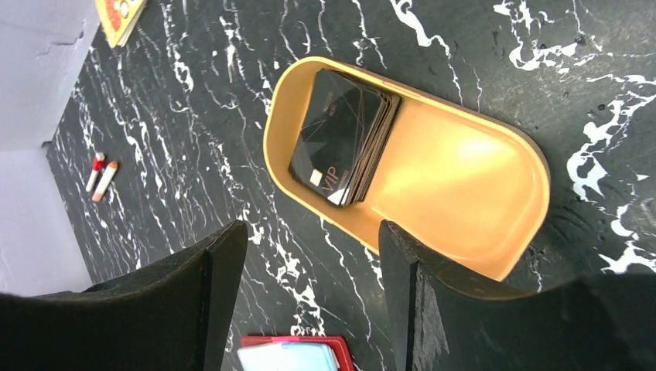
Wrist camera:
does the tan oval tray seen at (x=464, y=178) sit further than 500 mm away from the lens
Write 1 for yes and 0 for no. 0
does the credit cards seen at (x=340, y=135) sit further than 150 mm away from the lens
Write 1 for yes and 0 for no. 1
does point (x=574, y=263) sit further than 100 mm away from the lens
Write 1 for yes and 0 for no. 1
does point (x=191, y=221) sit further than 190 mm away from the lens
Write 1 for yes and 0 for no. 1
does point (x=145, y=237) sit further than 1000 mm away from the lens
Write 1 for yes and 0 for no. 0
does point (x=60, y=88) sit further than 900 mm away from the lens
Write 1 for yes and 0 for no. 0
